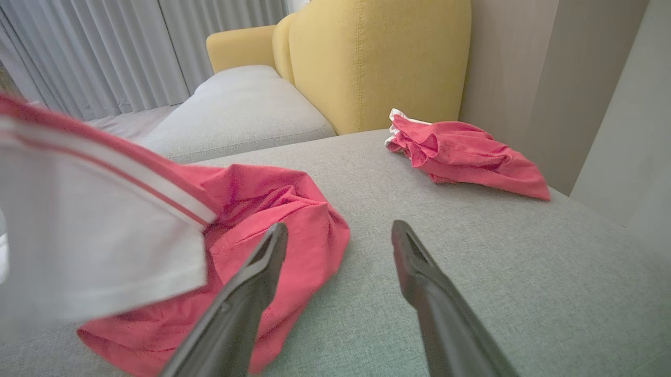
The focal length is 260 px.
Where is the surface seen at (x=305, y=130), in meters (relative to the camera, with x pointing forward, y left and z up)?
(0.693, 0.082, 0.213)

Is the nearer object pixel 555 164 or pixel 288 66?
pixel 555 164

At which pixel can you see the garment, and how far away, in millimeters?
(272, 209), 203 millimeters

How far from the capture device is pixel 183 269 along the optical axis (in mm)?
183

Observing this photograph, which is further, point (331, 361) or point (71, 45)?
point (71, 45)

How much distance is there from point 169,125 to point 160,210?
2.466 ft

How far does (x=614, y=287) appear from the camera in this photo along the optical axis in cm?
18.8

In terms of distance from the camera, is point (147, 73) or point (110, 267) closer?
point (110, 267)

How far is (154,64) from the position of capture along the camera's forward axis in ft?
10.024

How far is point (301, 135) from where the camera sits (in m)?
0.681

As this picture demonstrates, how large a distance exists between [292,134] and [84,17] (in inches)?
149.39

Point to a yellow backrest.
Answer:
(367,63)

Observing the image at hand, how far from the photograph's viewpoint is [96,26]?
2.703m

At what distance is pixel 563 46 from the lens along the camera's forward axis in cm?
46.7

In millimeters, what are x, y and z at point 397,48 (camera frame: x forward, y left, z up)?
(559, -134, 353)

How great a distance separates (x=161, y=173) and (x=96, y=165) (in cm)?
3.5

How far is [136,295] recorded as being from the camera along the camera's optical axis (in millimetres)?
165

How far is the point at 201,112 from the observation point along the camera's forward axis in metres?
0.824

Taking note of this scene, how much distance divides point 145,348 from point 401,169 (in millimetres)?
316
